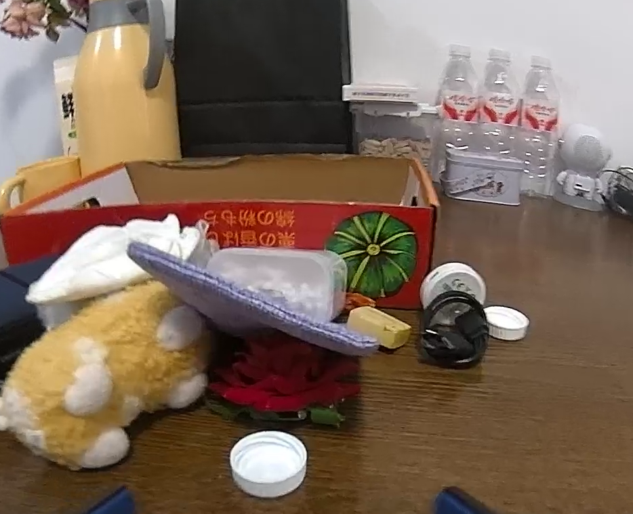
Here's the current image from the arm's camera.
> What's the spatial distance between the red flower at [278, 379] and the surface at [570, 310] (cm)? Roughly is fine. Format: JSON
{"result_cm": 25}
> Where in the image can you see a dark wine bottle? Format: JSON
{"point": null}
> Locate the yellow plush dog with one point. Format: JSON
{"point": [110, 373]}
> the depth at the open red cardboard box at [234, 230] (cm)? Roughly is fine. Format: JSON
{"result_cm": 33}
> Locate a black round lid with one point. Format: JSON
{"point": null}
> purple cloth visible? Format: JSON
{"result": true}
